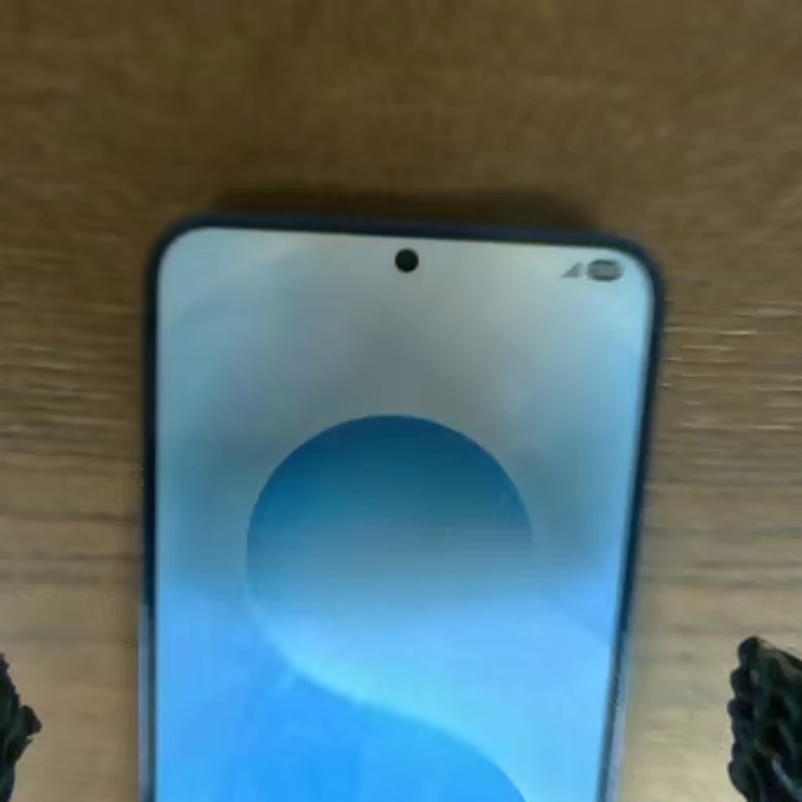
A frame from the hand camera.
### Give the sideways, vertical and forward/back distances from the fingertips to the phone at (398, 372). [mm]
3 right, 28 up, 36 forward

